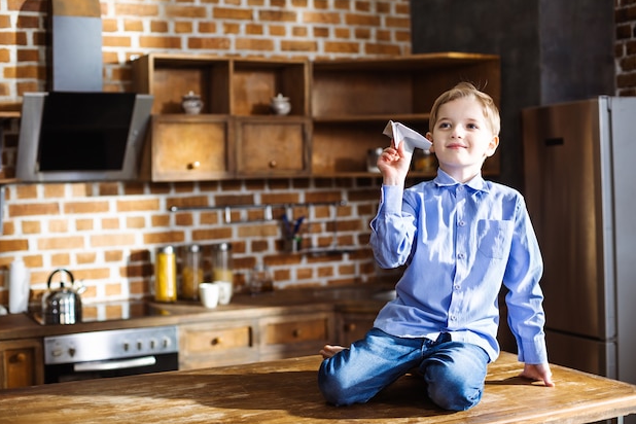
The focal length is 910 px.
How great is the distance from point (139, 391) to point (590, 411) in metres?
1.20

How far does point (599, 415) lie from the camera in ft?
7.64

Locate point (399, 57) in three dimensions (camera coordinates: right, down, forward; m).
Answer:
(0.42, -0.79, 4.64)

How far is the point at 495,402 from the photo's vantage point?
2.38 m

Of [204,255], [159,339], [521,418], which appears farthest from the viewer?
[204,255]

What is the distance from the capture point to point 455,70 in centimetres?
492

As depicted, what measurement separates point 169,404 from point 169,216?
2.37m

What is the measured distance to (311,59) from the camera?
197 inches

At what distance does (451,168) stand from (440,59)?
220 centimetres

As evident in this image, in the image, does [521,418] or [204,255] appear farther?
[204,255]

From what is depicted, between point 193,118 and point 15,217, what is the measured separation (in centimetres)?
97

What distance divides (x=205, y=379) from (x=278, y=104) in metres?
2.20

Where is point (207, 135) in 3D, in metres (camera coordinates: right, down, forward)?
(-0.54, -0.37, 4.41)

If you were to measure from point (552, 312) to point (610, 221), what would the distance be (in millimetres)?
527

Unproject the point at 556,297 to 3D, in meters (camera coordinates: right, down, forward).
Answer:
(1.11, 0.40, 4.25)

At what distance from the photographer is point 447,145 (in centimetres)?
250

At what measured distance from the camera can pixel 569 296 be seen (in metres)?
4.18

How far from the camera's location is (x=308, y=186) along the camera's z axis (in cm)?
501

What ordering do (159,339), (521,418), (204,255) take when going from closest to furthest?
(521,418) → (159,339) → (204,255)

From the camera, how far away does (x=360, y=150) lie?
16.6 ft

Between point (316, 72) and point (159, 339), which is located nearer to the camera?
point (159, 339)

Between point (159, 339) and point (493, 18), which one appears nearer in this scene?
point (159, 339)

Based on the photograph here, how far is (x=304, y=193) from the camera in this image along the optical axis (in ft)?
16.4
